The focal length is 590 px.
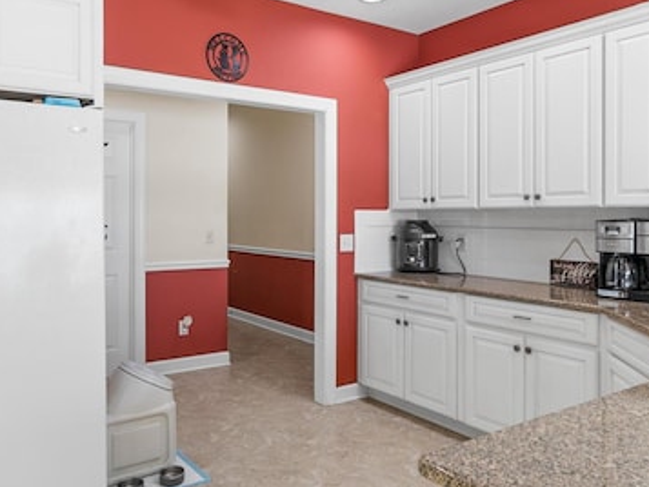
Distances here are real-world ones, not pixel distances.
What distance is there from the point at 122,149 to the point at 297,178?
78.1 inches

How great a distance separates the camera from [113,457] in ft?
8.84

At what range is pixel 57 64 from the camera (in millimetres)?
2180

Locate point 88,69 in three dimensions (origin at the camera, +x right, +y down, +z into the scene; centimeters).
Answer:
(-94, -69, 225)

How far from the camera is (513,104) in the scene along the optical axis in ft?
11.4

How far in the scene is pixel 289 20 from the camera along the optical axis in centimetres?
372

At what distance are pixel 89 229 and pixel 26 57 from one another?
27.2 inches

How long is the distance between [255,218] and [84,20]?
4.59m

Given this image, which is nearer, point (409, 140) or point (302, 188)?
point (409, 140)

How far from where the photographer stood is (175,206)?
495 centimetres

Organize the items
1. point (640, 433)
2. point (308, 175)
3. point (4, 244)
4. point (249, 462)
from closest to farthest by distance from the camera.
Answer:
point (640, 433) < point (4, 244) < point (249, 462) < point (308, 175)

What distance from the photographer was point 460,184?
3766 mm

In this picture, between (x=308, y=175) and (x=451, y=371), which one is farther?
(x=308, y=175)

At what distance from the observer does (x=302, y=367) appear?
4.99m

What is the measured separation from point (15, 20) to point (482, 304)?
2.64 m

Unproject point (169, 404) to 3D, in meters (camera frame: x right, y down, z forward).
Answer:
(-0.77, 0.79, 2.88)

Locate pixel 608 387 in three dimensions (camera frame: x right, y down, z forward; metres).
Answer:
(1.24, 0.64, 2.77)

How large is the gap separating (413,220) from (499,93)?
1095mm

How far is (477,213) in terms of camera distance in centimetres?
409

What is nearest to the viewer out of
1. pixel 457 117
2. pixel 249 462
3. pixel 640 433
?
pixel 640 433

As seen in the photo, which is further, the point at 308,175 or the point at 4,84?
the point at 308,175

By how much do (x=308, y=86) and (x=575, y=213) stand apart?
179 centimetres

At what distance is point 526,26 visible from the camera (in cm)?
371
